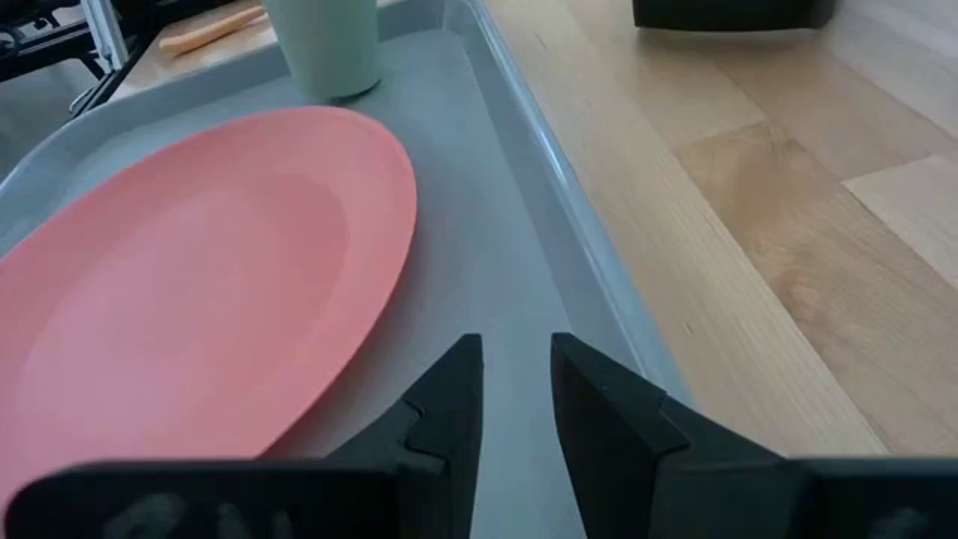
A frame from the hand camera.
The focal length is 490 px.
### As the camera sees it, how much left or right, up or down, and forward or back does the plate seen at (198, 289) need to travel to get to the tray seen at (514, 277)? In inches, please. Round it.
Right 6 in, up 0 in, back 2 in.

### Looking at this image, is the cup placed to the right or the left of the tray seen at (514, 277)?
Left.

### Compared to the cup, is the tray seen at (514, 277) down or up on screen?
Down.

